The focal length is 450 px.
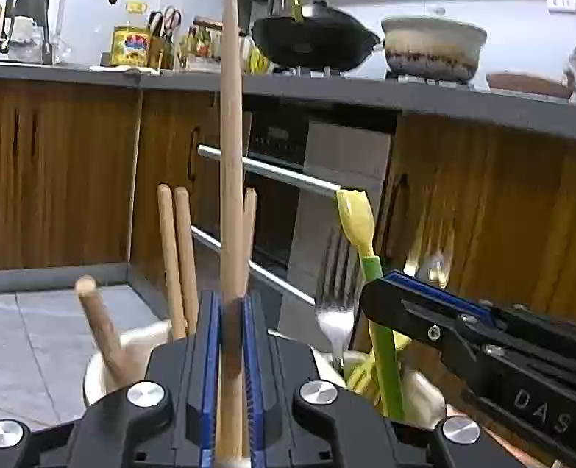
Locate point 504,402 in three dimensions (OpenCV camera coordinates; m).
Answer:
(0.063, 0.049, 0.114)

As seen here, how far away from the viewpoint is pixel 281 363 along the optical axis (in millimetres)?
98

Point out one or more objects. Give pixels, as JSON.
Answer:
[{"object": "oven", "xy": [277, 186]}, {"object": "long wooden chopstick", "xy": [231, 127]}]

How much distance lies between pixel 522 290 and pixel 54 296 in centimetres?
145.0

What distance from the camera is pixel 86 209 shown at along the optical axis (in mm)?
1465

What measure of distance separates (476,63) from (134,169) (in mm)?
1171

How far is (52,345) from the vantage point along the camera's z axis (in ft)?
3.821

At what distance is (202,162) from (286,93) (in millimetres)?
391

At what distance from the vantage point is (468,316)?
6.47 inches

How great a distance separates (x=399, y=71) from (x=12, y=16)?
1.617 meters

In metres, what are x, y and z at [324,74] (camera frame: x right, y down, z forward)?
(0.108, -0.440, 1.210)

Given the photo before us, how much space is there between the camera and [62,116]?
1.311 metres

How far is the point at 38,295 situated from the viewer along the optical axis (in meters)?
1.407

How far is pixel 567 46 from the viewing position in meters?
0.910

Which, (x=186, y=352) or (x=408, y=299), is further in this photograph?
(x=408, y=299)

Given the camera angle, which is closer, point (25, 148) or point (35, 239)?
point (25, 148)

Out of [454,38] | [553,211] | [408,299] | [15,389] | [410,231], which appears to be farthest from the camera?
[15,389]

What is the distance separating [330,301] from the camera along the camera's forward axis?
0.244 metres
